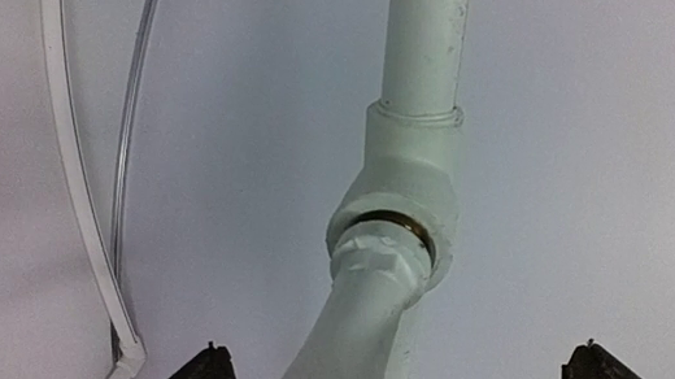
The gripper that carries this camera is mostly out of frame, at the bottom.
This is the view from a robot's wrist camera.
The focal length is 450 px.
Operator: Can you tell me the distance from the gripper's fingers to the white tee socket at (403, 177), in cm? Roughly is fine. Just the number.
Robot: 6
